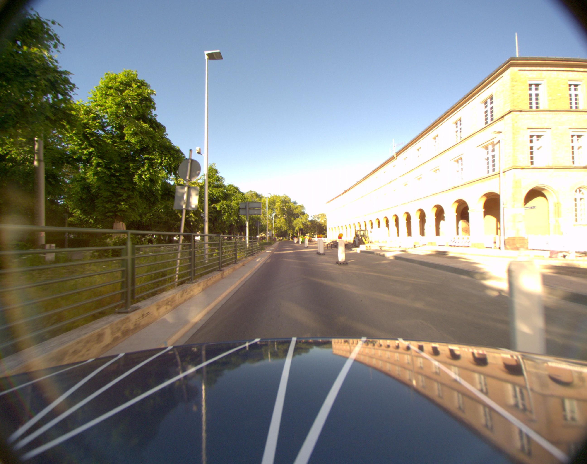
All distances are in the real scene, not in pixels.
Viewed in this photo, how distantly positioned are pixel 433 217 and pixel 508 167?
938 cm

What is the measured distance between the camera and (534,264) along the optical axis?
1070 centimetres

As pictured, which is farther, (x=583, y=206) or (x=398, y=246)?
(x=398, y=246)

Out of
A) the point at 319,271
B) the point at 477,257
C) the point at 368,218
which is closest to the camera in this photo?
the point at 319,271

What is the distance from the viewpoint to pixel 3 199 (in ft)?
38.6

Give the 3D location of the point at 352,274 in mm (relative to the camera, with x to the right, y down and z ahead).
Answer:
(2311, 1589, 8217)

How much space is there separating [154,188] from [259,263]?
9.83m

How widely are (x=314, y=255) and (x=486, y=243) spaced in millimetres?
15190

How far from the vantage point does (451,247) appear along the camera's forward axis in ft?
68.4

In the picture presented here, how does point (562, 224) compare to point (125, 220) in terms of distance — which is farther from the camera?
point (562, 224)

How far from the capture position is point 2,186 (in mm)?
11306

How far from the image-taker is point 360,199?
46541 millimetres

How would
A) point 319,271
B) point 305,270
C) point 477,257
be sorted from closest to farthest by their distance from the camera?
point 319,271 → point 305,270 → point 477,257

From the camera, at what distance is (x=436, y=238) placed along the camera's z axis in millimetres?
24107

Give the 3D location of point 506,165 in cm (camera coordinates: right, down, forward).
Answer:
(1564, -510, 1522)

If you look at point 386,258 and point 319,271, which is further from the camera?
point 386,258

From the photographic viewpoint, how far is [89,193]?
56.0 feet

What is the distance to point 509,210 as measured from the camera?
15011mm

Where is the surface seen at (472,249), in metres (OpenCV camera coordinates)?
(15.68, 1.33, 18.13)

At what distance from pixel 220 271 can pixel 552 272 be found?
1291 centimetres

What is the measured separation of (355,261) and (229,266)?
23.9 ft

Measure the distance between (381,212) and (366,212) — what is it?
633cm

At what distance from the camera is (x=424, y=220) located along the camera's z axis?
99.0 feet
